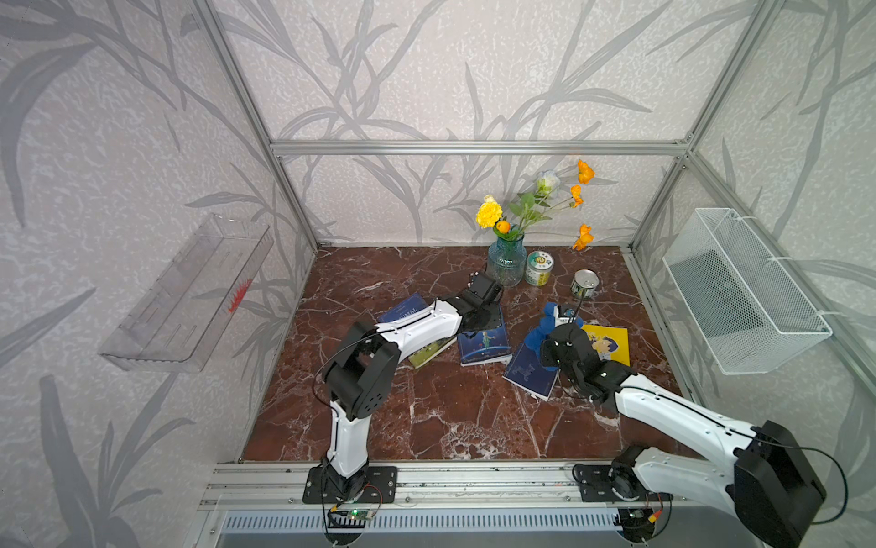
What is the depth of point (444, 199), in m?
1.126
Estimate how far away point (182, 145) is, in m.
0.693
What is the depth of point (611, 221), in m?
1.205
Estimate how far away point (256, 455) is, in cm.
79.9
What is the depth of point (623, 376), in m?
0.596
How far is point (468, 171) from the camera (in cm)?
105.4
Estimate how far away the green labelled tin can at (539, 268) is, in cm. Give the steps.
Edge pixels: (536, 287), (542, 250)
Actual size ≈ 11.9 cm
Size in pixels = √((542 − 536)² + (287 − 250)²) = 37 px
Focal length ≈ 340 px
Depth = focal length × actual size / size in pixels = 340 × 11.9 / 37 = 109.4 cm
